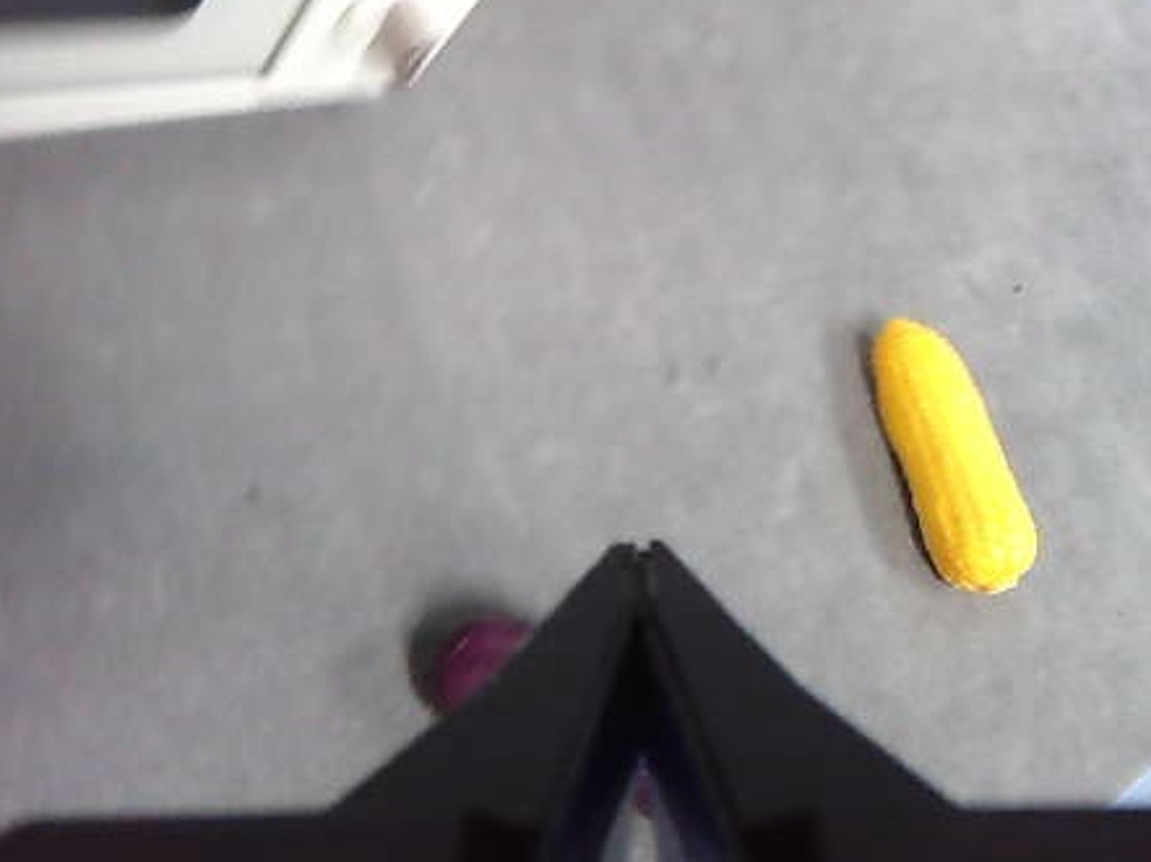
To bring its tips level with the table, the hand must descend 27.3 centimeters.
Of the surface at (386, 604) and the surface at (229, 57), the surface at (229, 57) is higher.
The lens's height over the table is 37.6 centimeters.
